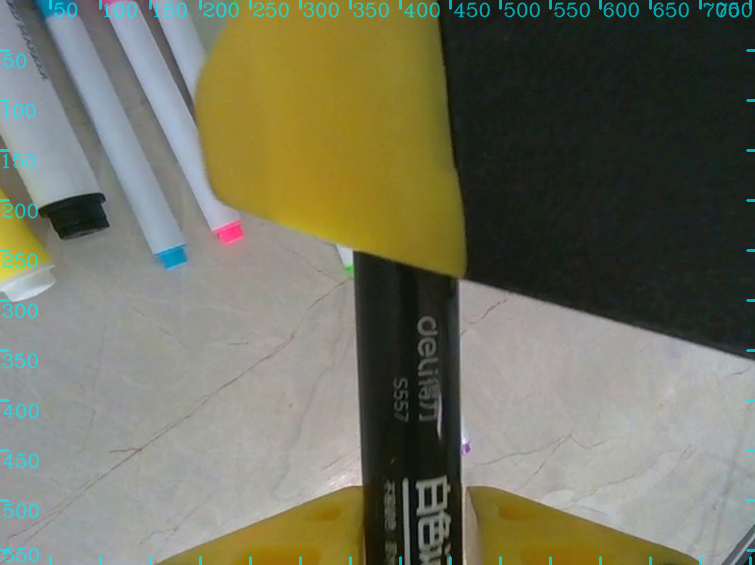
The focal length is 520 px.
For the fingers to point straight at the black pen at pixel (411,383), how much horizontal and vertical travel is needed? left 0.1 centimeters, up 2.7 centimeters
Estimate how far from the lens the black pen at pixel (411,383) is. 8.2 centimeters
